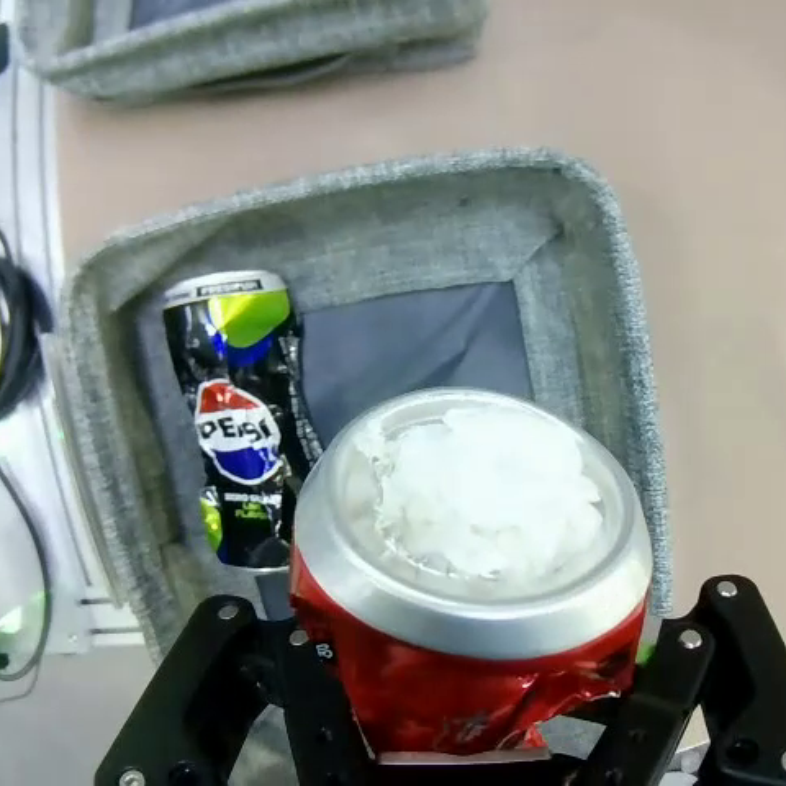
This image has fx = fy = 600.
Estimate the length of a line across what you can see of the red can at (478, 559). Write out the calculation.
Physical span ~ 6.3 cm
Edge pixels: (319, 646), (627, 479)
Apparent span = sqrt((627 - 319)**2 + (646 - 479)**2) = 350 px
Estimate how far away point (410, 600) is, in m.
0.087
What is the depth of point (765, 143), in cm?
29.6
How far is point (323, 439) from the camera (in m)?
0.287
